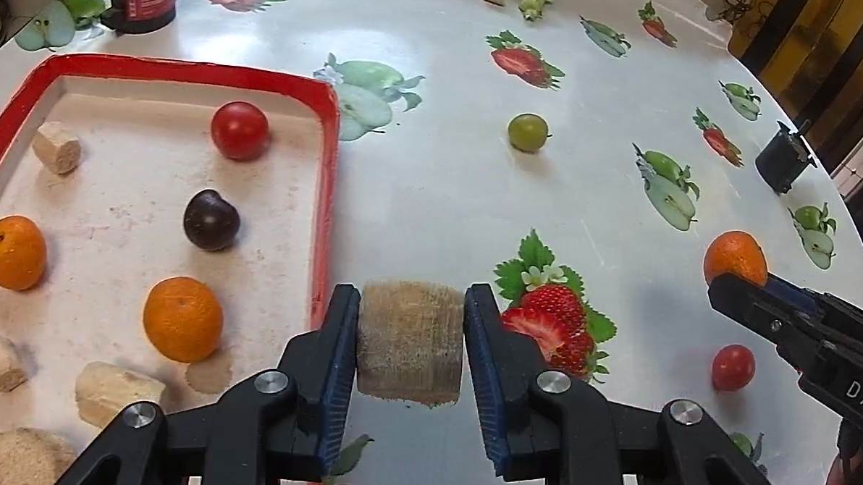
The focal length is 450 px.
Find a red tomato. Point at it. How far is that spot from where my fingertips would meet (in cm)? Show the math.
Where the fingertips would meet: pixel (409, 298), depth ≈ 13.1 cm
Red tomato: pixel (237, 124), depth ≈ 22.3 cm
Forward = object depth − fingertip depth = 22.3 − 13.1 = 9.2 cm
Right of the fingertips ≈ -9.1 cm
Down from the fingertips ≈ -6.6 cm
Total distance = √(forward² + right² + down²) = √(9.2² + (-9.1)² + (-6.6)²) = 14.5 cm
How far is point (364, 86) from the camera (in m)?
0.312
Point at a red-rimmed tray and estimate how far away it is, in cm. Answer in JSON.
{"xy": [141, 117], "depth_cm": 23.8}
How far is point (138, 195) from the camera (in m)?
0.205
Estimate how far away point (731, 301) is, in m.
0.154
